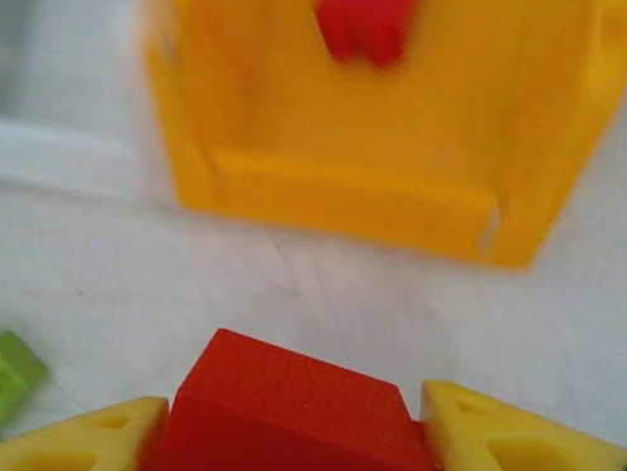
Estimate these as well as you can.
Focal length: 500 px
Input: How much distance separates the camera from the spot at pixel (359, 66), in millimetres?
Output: 199
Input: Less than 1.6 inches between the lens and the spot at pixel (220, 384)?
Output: No.
